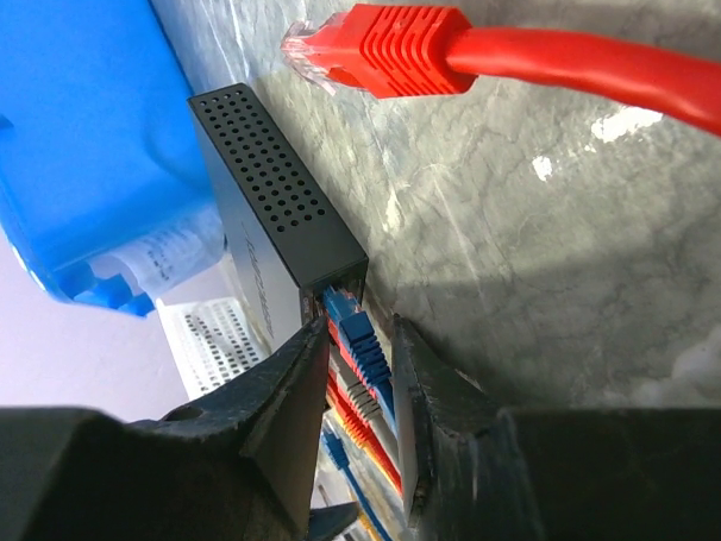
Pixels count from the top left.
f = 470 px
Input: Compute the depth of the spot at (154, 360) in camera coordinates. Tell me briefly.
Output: Depth: 34.8 inches.
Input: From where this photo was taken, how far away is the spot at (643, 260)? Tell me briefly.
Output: Roughly 2.4 inches.
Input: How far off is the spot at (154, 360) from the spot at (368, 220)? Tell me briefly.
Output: I'd say 33.7 inches.
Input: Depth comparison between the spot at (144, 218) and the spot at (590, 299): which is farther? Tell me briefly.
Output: The spot at (144, 218) is more distant.
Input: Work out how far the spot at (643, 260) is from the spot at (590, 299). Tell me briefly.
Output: Approximately 0.5 inches.
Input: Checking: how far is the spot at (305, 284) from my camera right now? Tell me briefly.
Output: Depth: 5.7 inches.
